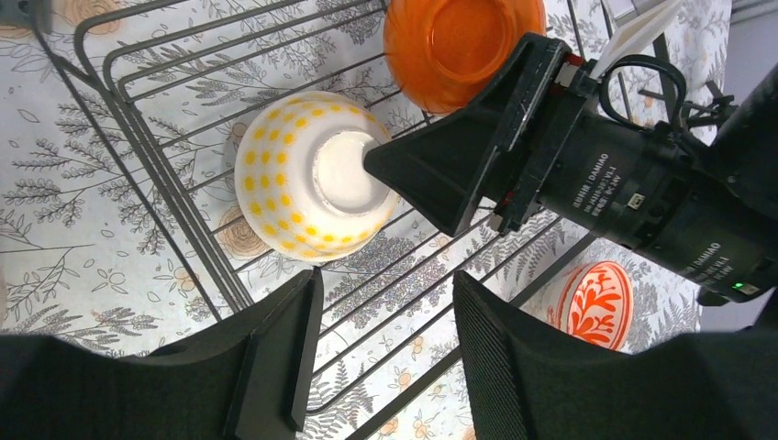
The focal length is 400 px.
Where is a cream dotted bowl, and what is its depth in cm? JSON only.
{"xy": [316, 206], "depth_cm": 23.3}
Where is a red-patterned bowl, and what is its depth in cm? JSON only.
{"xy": [587, 295], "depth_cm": 46.0}
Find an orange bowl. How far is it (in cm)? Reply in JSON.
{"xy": [450, 37], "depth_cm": 24.6}
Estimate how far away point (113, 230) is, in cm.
24.7
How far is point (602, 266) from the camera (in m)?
0.419
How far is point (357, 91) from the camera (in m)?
0.322
